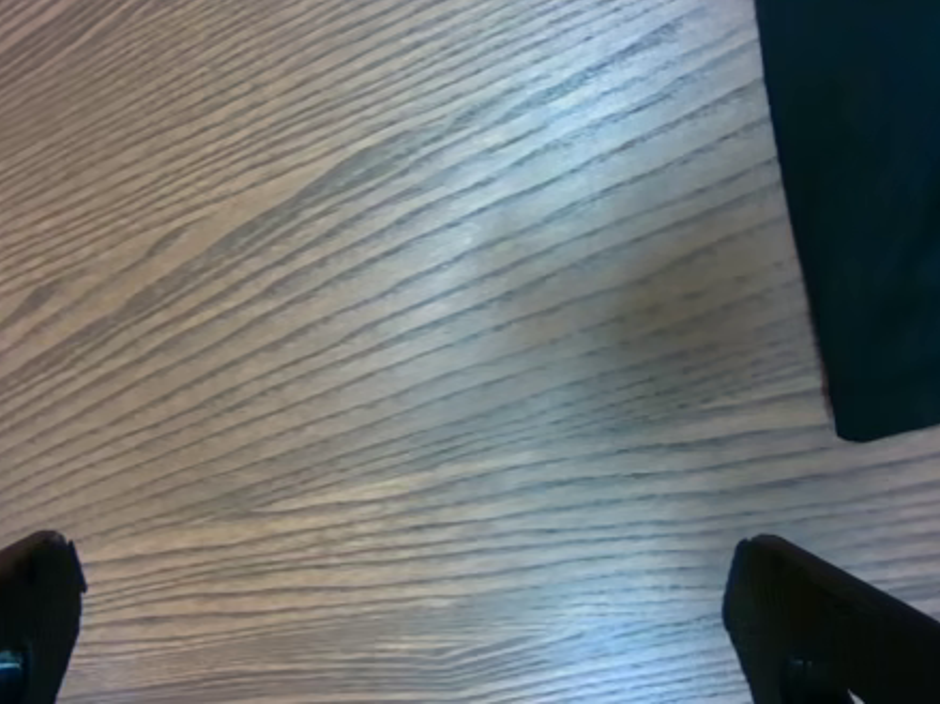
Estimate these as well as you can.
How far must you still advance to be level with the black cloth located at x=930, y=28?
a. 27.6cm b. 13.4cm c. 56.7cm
b. 13.4cm
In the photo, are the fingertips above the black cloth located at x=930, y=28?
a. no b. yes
a. no
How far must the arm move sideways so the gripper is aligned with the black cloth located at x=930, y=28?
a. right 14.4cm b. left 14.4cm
a. right 14.4cm
